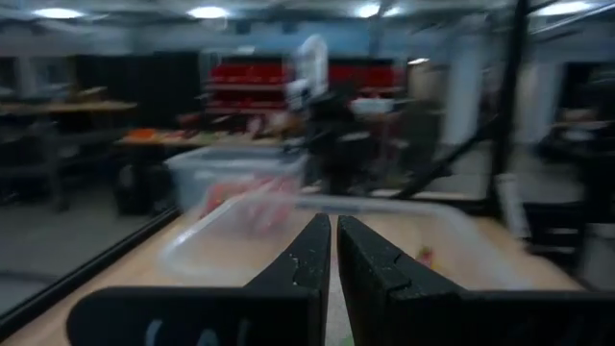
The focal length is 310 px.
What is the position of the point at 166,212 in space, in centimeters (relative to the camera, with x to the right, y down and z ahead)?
(-31.3, 8.0, 67.9)

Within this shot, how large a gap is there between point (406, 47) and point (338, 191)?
4.562m

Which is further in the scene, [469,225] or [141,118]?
[141,118]

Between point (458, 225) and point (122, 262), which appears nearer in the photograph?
point (458, 225)

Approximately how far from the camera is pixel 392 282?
61 millimetres

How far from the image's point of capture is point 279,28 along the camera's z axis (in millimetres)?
4737

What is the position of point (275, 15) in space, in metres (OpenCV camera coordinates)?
(-0.522, -2.430, 4.692)

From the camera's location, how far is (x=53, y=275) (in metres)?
1.985

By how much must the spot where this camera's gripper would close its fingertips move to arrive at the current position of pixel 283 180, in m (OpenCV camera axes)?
(-0.056, -0.012, 0.448)

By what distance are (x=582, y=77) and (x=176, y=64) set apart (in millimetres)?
5671

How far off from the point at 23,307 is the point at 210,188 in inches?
11.63

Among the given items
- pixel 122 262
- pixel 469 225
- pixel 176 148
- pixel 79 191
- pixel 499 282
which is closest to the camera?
pixel 499 282

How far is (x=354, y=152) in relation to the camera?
600mm

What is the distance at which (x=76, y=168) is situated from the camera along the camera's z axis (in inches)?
137.32

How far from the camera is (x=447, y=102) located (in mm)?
4650

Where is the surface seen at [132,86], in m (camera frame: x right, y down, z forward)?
(-2.303, -1.156, 4.002)

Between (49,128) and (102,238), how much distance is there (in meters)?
1.514

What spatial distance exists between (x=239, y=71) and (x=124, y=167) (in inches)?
86.87

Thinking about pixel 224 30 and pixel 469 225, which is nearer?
pixel 469 225

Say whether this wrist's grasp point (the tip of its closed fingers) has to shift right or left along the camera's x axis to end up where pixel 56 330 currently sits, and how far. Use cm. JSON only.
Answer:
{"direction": "left", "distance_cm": 29.4}

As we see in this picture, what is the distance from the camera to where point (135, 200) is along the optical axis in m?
2.922

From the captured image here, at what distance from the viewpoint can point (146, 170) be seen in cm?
287.8

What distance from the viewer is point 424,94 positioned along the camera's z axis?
4666mm

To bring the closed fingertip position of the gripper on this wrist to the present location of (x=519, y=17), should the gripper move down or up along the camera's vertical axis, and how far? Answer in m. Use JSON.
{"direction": "up", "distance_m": 0.347}

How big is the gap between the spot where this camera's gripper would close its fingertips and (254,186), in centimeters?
47.2

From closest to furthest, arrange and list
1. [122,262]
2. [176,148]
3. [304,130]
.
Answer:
[122,262], [304,130], [176,148]

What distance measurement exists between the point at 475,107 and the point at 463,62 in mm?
675
